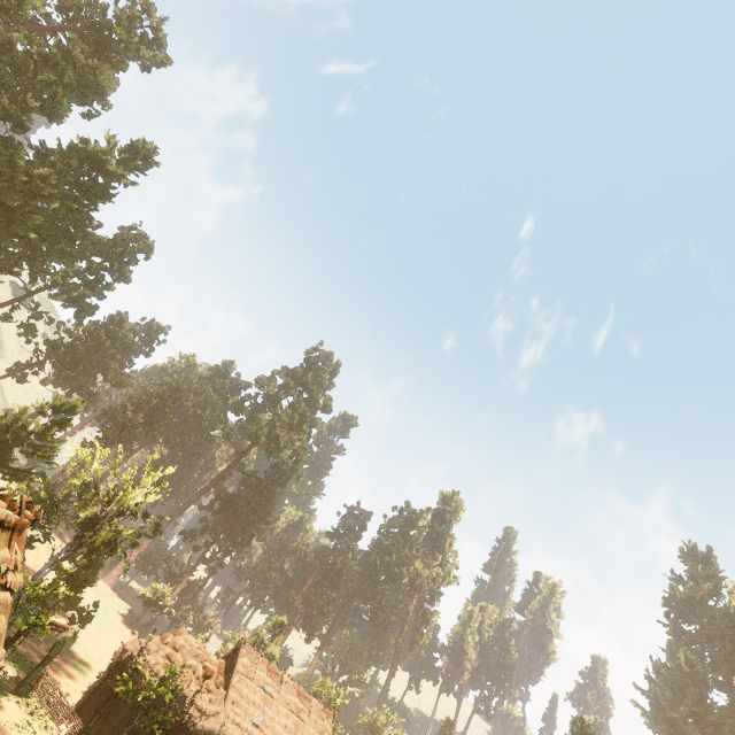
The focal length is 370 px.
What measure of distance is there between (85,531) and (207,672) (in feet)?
47.4

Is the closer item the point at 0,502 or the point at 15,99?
the point at 0,502

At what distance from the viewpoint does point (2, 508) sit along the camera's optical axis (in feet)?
37.5

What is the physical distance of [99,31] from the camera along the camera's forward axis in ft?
128

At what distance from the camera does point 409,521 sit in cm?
7956

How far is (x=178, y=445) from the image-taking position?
220 feet

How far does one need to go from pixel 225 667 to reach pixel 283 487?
38.2 m

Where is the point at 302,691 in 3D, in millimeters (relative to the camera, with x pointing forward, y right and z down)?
(34281, -6053, 30264)

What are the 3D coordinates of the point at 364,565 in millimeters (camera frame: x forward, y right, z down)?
(79938, -625, 43091)

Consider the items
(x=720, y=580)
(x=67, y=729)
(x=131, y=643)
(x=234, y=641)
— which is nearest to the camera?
(x=67, y=729)

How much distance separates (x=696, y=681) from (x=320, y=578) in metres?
69.2

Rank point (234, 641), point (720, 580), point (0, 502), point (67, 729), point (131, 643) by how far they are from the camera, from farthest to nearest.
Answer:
point (720, 580) → point (234, 641) → point (131, 643) → point (67, 729) → point (0, 502)

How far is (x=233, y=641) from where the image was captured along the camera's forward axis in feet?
206

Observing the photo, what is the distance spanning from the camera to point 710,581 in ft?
257

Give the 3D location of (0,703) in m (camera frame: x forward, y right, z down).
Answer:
(19.39, -19.36, 17.72)

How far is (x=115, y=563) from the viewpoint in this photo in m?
60.5

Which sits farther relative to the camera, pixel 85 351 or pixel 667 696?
pixel 667 696

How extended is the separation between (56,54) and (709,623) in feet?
428

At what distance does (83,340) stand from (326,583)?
57389mm

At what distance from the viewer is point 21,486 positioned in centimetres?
3200

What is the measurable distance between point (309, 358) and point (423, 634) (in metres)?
58.0

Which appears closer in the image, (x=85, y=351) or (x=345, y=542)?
(x=85, y=351)

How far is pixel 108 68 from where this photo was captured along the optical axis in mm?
39094
